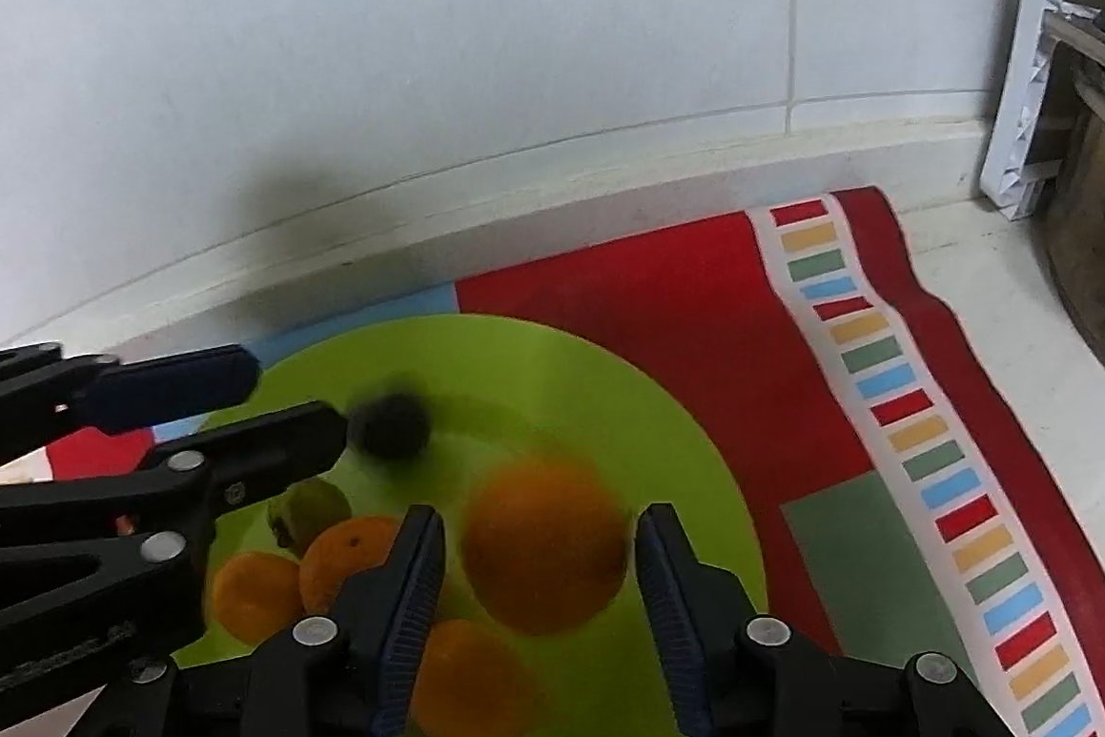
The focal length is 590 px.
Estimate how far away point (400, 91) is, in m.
0.194
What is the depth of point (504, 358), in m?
0.209
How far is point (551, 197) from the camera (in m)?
0.226
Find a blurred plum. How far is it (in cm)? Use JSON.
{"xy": [390, 423], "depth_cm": 19.1}
